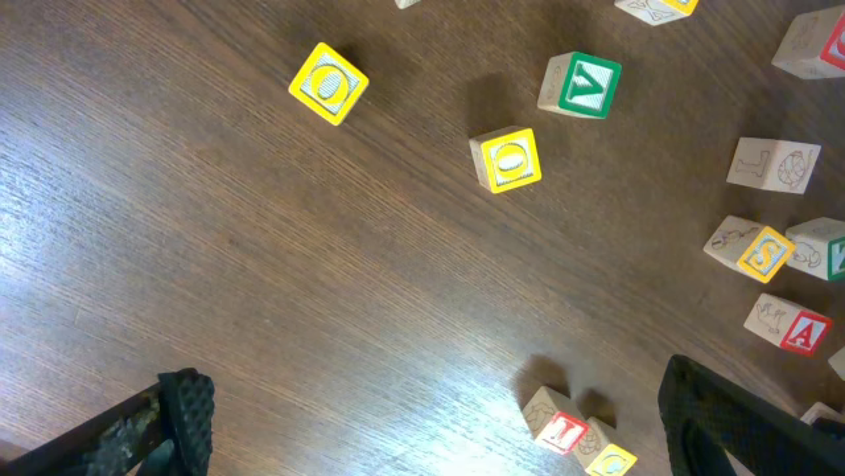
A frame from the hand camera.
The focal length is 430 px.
Scanning the photo from the right edge inward, does the wooden cube near (746, 245) show up later than the yellow-faced cube near (330, 83)?
Options: yes | no
-> no
If a cloth were dragged sideways across the view toward the right, which would be the final one it met, the wooden cube near (746, 245) or the yellow-faced cube near (330, 83)?
Options: the yellow-faced cube | the wooden cube
-> the wooden cube
